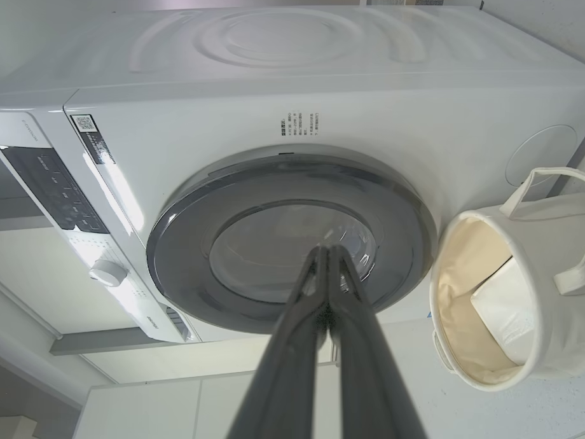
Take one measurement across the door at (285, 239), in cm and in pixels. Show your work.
Real size: about 43.8 cm
Opposite edges: (149, 269), (427, 210)
Size in the image = sqrt((427 - 149)^2 + (269 - 210)^2) = 284 px
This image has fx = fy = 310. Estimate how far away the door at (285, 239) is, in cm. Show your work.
Distance from the camera = focal length * real size / size in the image = 310 * 43.8 / 284 = 47.8 cm
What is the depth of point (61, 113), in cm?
34.4
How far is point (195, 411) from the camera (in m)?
1.375
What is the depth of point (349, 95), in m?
0.373
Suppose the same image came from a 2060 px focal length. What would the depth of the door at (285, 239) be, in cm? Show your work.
Distance from the camera = focal length * real size / size in the image = 2060 * 43.8 / 284 = 317.7 cm
